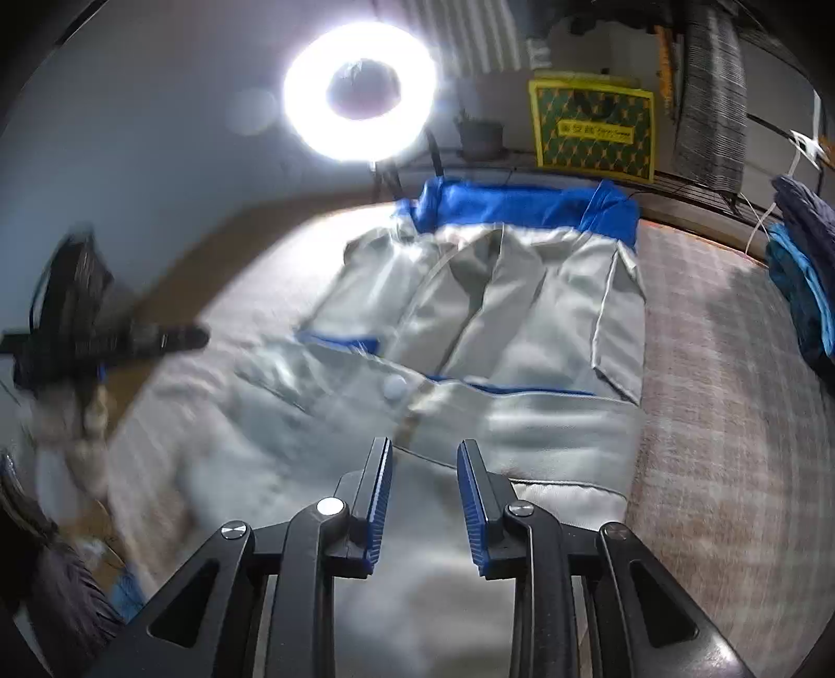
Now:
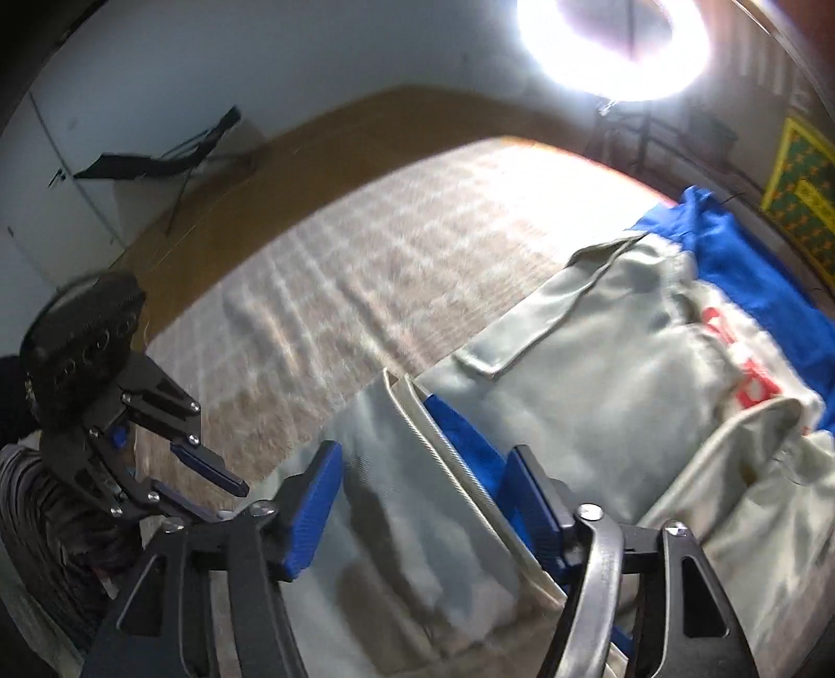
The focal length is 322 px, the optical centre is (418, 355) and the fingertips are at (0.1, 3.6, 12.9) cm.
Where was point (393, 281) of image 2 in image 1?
[258, 324]
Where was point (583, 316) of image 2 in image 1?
[349, 276]
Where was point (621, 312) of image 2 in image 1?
[368, 263]
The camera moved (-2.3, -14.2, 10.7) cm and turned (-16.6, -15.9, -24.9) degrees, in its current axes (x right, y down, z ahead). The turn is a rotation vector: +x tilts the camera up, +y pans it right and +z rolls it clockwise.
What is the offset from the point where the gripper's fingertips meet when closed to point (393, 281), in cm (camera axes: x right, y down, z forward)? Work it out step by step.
Match in image 1: (258, 324)
Lens distortion: too large to triangulate
Estimated depth ≈ 26.5 cm
Right of the camera ≈ -2.1 cm
Down from the camera ≈ -6.3 cm
Offset = (right, down, depth) - fingertips = (-2.1, -6.3, 26.5) - (0.1, 3.6, 12.9) = (-2.2, -9.9, 13.6) cm
Between the fingers? no
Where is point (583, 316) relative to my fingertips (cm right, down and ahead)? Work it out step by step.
Match in image 1: (349, 276)
Lens distortion: noticeable, but triangulation still works here
Without the rotation = (349, 276) rotated by (16.6, 15.9, 24.9) degrees = (501, 164)
Disparity in y = 164 - 316 = -152 px
Pixels from centre = 164 - 355 = -191 px
Depth = (focal length × move down - pixels from centre × move ahead) / disparity = (322 × (-14.2) - (-191) × 10.7) / (-152) = (-4572.4 - (-2043.7)) / (-152) = -2528.7 / (-152) = 16.6 cm
Right of the camera ≈ 9.5 cm
Down from the camera ≈ -2.3 cm
Offset = (right, down, depth) - fingertips = (9.5, -2.3, 16.6) - (0.1, 3.6, 12.9) = (9.4, -5.9, 3.7) cm
Between the fingers? no
